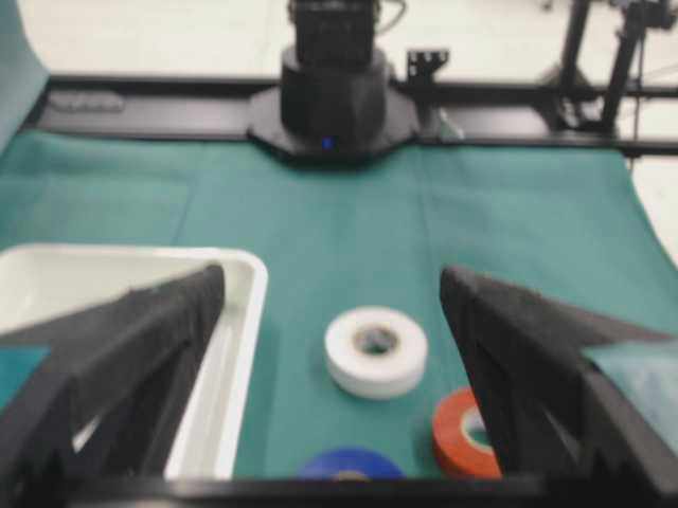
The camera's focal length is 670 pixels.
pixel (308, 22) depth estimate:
0.737 meters
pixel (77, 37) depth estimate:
3.066 meters
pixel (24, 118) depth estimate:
0.835 meters
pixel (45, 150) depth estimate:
0.769 meters
